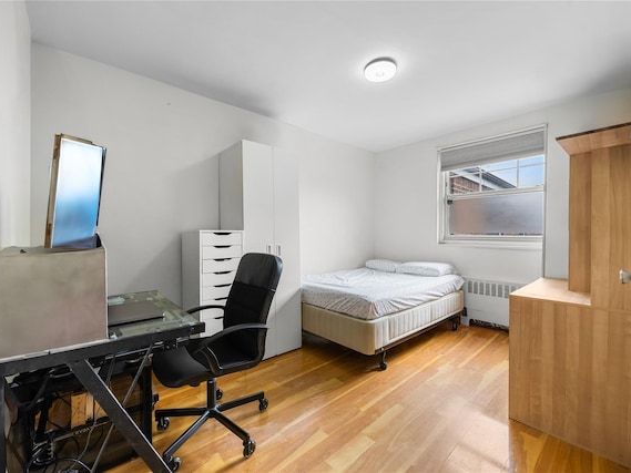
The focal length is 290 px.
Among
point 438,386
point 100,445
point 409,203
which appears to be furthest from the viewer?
point 409,203

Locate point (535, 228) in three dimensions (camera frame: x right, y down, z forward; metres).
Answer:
(2.53, -0.09, 3.32)

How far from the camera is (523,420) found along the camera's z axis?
1.77 metres

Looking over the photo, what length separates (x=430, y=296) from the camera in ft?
9.99

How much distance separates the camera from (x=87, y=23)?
184 centimetres

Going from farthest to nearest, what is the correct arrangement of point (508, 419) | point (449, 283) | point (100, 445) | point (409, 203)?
point (409, 203) → point (449, 283) → point (508, 419) → point (100, 445)

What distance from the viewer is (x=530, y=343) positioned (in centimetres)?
175

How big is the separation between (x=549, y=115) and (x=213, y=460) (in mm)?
4237

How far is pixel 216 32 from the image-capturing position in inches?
76.2

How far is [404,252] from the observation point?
14.4 ft

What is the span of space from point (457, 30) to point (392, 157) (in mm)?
2626

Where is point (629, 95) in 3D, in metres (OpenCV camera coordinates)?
(2.90, -1.30, 2.67)

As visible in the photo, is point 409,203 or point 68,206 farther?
point 409,203

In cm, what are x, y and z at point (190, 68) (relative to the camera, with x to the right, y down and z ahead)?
(-103, -138, 234)

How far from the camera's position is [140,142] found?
8.11ft

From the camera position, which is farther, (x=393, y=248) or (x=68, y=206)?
(x=393, y=248)

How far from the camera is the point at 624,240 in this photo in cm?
155

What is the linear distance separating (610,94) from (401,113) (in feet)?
6.22

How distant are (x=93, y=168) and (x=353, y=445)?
1.84 meters

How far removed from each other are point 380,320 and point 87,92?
3.00 meters

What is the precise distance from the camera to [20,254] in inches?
33.3

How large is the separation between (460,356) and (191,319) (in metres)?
2.60

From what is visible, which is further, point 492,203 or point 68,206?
point 492,203
